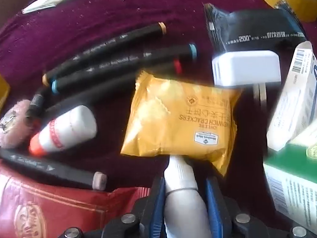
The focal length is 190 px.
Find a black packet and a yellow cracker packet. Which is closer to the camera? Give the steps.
Black packet: pixel (255, 30), depth: about 14.9 cm
Yellow cracker packet: pixel (181, 118), depth: about 11.7 cm
Compare the depths: 11.7 < 14.9
Closer: yellow cracker packet
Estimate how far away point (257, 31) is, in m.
0.150
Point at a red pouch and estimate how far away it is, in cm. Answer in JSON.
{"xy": [47, 210], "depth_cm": 9.4}
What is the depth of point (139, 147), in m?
0.121
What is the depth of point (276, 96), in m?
0.145
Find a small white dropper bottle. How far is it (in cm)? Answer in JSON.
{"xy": [186, 210], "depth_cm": 9.2}
